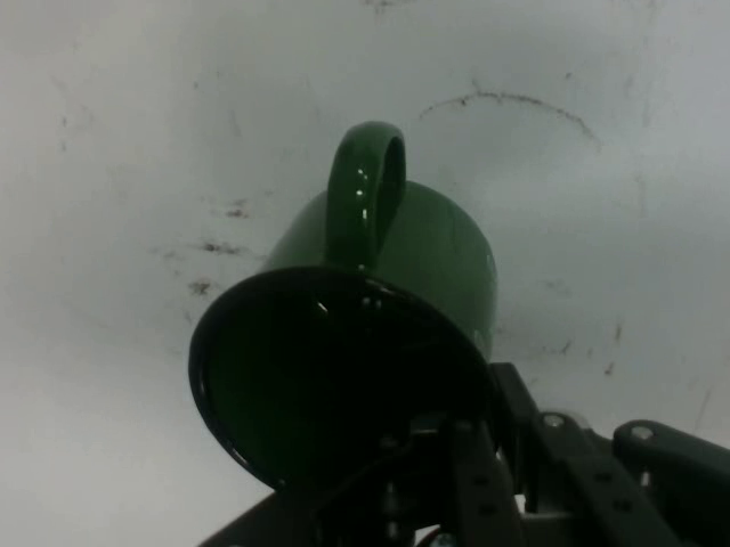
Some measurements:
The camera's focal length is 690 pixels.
Q: Compute the depth of pixel (356, 121) in camera coordinates.
a) 0.137 m
b) 0.095 m
c) 0.286 m
d) 0.198 m
A: c
Q: How far away from the viewer does pixel (642, 362) sit?
a) 0.878 m
b) 0.503 m
c) 0.289 m
d) 1.532 m
A: c
Q: How much is the distance from pixel (250, 223) to pixel (76, 280)?
a) 0.106 m
b) 0.229 m
A: a
Q: Compute the depth of pixel (76, 280) in camera coordinates.
a) 0.648 m
b) 0.196 m
c) 0.356 m
d) 1.177 m
A: c
Q: the depth at pixel (254, 229)?
a) 0.476 m
b) 0.317 m
A: b
Q: From the camera, how far is pixel (228, 259)?
a) 0.178 m
b) 0.327 m
A: b
Q: From where this photo was taken, how far away is pixel (237, 193)?
a) 0.187 m
b) 0.523 m
c) 0.112 m
d) 0.313 m
A: d
Q: need distance pixel (228, 259) to pixel (642, 362)
a) 0.999 m
b) 0.329 m
c) 0.189 m
d) 0.573 m
A: c
